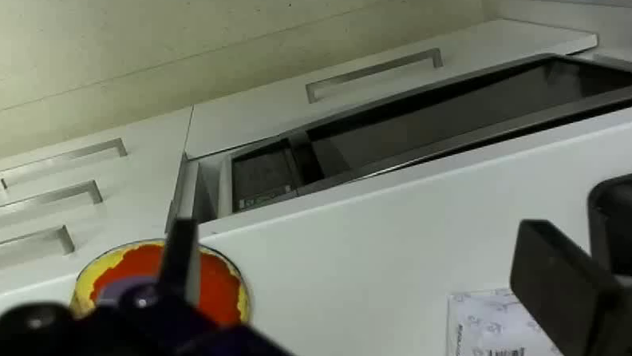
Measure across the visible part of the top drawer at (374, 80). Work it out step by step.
True span ≈ 74.6 cm
Edge pixels: (189, 132), (560, 28)
Span in the image = √((560 − 189)² + (132 − 28)²) = 385 px
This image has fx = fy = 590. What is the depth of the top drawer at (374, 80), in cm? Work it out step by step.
Distance from the camera = focal length × true span ÷ span in the image = 590 × 74.6 ÷ 385 = 114.3 cm
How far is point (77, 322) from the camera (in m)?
0.113
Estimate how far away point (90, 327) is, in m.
0.114
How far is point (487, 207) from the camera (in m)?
0.581
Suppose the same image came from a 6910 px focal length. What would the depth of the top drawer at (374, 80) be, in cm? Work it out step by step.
Distance from the camera = focal length × true span ÷ span in the image = 6910 × 74.6 ÷ 385 = 1338.9 cm
